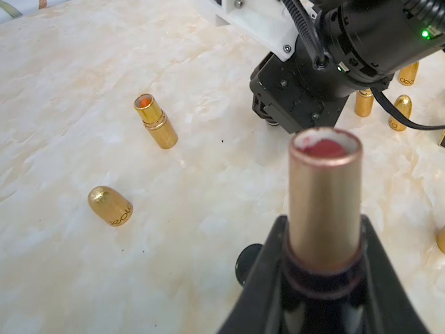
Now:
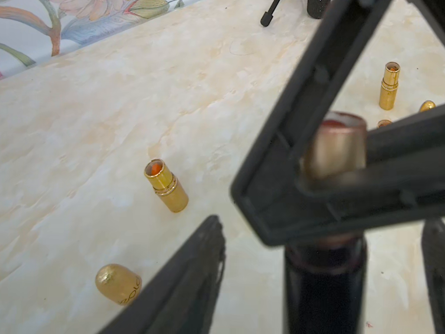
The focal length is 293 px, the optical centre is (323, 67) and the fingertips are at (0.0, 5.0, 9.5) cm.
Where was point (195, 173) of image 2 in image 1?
[185, 115]
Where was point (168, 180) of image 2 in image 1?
[157, 114]
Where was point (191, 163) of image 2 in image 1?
[180, 106]
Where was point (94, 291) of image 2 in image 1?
[88, 212]
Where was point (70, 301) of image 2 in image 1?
[64, 223]
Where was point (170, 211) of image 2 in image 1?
[160, 147]
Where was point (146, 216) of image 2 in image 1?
[137, 151]
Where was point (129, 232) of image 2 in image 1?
[121, 164]
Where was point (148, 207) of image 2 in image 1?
[138, 144]
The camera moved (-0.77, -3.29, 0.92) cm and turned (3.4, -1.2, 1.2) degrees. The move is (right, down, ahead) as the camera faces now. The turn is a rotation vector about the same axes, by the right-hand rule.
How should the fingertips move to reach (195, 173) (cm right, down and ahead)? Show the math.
In image 1: (185, 115)
Lens distortion: small, but non-square pixels can throw off triangulation
Depth by eye ≈ 30.4 cm
Right of the camera ≈ -13.3 cm
Down from the camera ≈ 10.3 cm
From the fingertips = (right, down, depth) - fingertips = (-13.3, 10.3, 30.4) - (0.0, 5.0, 9.5) = (-13.3, 5.3, 20.9) cm
Between the fingers? no
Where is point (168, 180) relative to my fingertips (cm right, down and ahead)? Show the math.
In image 1: (157, 114)
Lens distortion: small, but non-square pixels can throw off triangulation
Depth by eye ≈ 25.2 cm
Right of the camera ≈ -13.4 cm
Down from the camera ≈ 9.1 cm
From the fingertips = (right, down, depth) - fingertips = (-13.4, 9.1, 25.2) - (0.0, 5.0, 9.5) = (-13.4, 4.1, 15.7) cm
Between the fingers? no
